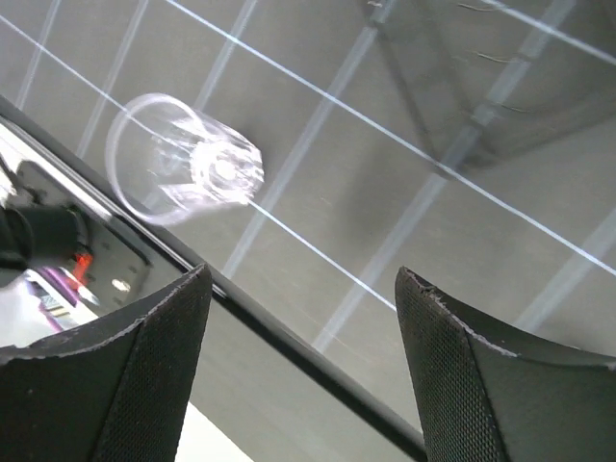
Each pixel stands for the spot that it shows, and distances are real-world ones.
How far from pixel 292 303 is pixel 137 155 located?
172 mm

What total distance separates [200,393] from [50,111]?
0.334m

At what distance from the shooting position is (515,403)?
0.064 m

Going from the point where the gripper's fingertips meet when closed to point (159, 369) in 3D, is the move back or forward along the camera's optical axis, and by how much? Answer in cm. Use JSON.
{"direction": "back", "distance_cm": 5.2}

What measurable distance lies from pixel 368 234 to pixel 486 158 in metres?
0.100

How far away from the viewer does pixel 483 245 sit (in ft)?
0.878

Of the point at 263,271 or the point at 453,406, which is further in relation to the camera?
the point at 263,271

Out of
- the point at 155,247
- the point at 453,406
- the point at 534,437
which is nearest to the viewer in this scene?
the point at 534,437

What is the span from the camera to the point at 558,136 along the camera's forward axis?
0.246 meters

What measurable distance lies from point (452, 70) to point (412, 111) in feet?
0.124

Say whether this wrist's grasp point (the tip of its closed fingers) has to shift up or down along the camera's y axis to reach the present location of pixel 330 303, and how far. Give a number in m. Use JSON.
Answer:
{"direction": "down", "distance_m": 0.042}

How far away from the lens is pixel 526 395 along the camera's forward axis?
0.200 feet

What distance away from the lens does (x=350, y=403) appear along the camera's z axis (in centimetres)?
31.4

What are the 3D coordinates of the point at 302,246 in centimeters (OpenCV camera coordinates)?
(-0.6, 1.4, 31.4)

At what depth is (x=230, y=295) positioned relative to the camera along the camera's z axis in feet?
1.129

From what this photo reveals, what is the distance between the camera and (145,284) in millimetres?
370

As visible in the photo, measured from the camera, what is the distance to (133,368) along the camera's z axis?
3.27 inches

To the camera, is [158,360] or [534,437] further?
[158,360]

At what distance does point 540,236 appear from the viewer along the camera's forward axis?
0.255 metres

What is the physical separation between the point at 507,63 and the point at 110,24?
35.6 cm

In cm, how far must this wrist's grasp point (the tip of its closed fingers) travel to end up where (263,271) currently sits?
18.4

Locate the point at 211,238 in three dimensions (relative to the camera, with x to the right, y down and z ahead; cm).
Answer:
(-8.9, 0.7, 34.3)

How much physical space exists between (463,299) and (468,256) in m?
0.032

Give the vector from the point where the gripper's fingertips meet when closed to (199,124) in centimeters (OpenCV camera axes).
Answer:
(-6.9, -8.8, 9.8)

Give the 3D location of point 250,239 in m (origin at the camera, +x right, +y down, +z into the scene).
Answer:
(-0.051, 0.008, 0.330)

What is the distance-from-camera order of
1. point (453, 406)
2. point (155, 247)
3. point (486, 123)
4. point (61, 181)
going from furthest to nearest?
point (61, 181) > point (155, 247) > point (486, 123) > point (453, 406)
